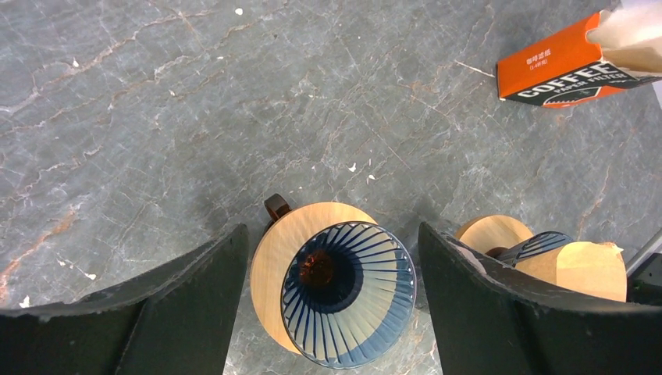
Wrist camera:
Operator: need distance the point at (306, 245) to the point at (16, 119)
[inches]
Robot: around 11 inches
Operator: The point at (306, 245) or the point at (479, 245): which one is nearer the camera?
Robot: the point at (306, 245)
Operator: How far is the point at (16, 119) from where the picture was taken? [inches]
Robot: around 11 inches
Operator: Which has more distance from the camera: the point at (335, 66) or the point at (385, 294)?
Robot: the point at (335, 66)
Operator: What depth does the camera see the point at (589, 212) at? [inches]
Robot: around 20 inches
